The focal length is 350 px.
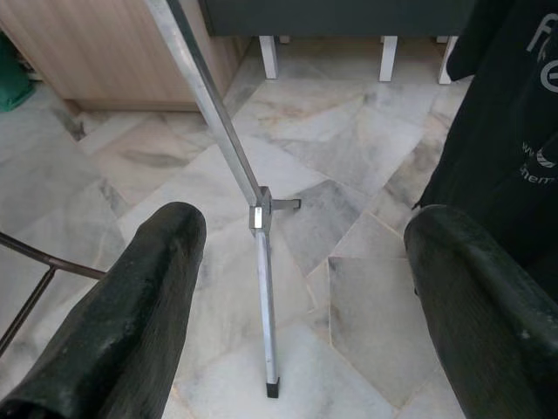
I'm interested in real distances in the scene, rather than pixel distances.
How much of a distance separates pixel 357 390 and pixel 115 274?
2.325 feet

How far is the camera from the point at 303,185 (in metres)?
0.963

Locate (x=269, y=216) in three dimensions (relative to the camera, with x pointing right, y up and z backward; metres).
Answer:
(-0.014, -0.006, -0.552)

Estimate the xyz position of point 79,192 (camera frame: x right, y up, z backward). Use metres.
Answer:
(-0.601, 0.061, -1.039)

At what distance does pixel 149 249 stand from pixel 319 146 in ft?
3.272

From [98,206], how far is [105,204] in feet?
0.067

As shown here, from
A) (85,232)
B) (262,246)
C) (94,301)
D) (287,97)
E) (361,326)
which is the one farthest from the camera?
(287,97)

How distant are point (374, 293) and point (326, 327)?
0.133 metres

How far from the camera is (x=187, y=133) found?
1140 mm

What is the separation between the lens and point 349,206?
0.909 metres

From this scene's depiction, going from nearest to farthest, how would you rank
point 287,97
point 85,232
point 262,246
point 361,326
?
point 262,246 < point 361,326 < point 85,232 < point 287,97

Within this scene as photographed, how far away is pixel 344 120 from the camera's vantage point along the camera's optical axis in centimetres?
107.5

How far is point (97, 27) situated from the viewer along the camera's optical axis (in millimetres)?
911

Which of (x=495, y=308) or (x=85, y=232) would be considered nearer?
(x=495, y=308)

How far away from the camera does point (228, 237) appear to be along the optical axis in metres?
0.893

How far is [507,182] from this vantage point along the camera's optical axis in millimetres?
388

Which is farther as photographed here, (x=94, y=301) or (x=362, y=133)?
(x=362, y=133)

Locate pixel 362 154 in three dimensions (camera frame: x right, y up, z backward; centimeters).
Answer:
(23.8, 16.4, -99.0)

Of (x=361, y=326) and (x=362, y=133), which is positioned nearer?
(x=361, y=326)

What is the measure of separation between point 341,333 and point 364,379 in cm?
9.7

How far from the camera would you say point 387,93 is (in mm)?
1120

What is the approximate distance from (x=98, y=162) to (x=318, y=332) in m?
0.863

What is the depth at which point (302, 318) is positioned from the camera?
0.758 m
